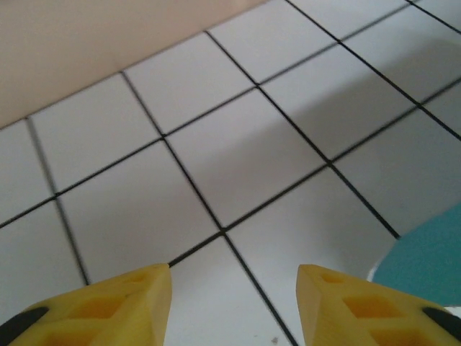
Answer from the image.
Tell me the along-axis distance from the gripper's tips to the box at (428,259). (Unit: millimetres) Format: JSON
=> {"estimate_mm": 76}
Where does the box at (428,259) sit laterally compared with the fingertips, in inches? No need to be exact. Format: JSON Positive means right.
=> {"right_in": 5}
